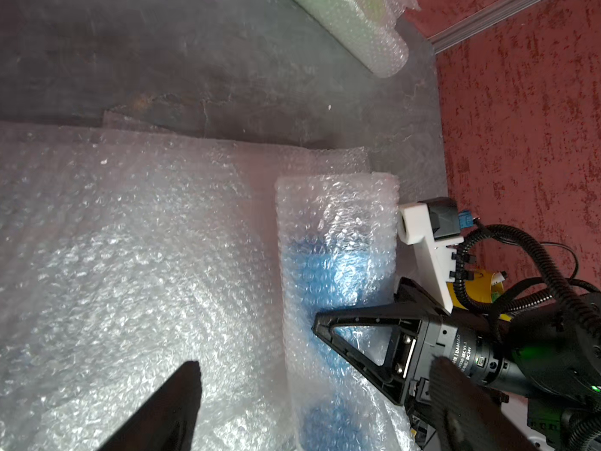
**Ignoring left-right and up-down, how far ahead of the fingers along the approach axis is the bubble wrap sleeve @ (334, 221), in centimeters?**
~12 cm

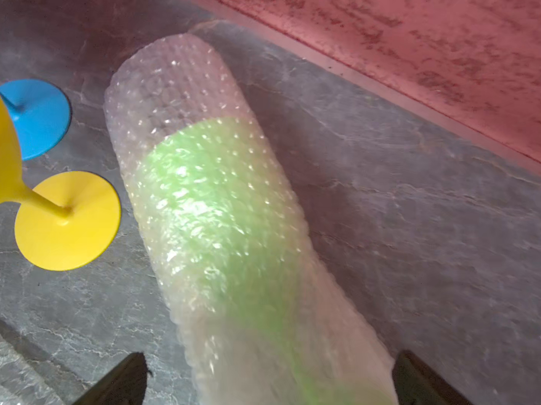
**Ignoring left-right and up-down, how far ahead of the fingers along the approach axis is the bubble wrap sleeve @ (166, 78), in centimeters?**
~9 cm

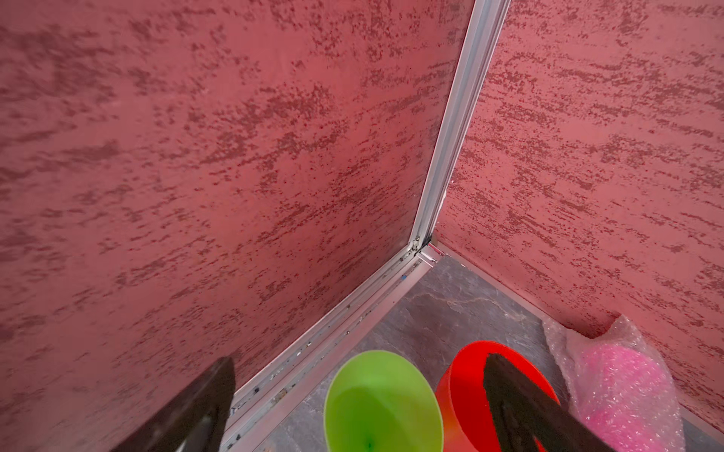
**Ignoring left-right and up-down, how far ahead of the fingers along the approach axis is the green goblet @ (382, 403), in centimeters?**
~8 cm

